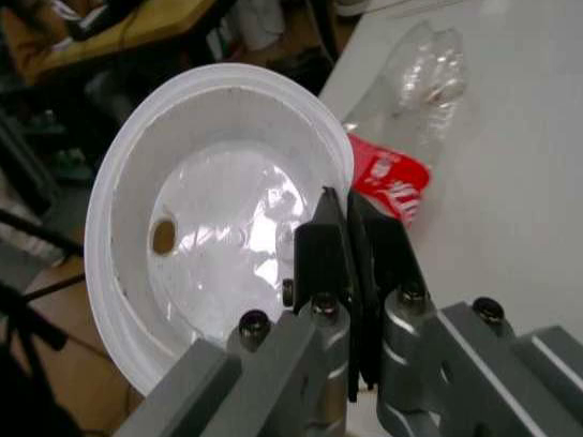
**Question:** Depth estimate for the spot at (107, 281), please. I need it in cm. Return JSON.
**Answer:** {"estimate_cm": 15.8}

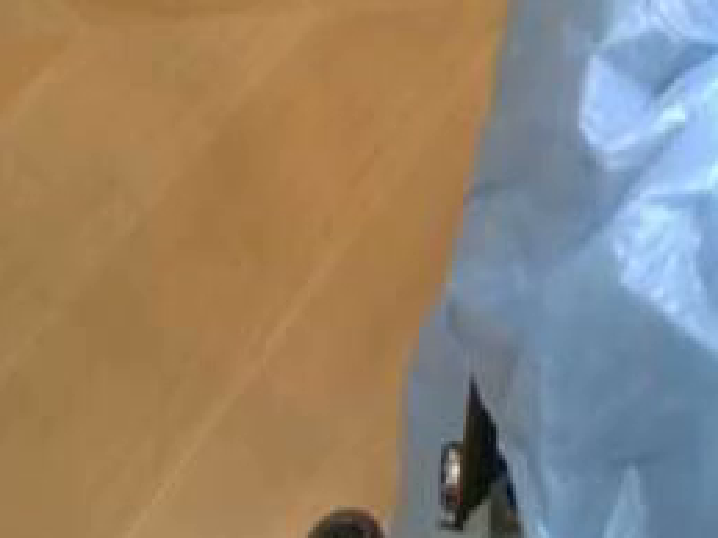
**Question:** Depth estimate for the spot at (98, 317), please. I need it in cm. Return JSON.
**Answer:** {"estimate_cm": 72.8}

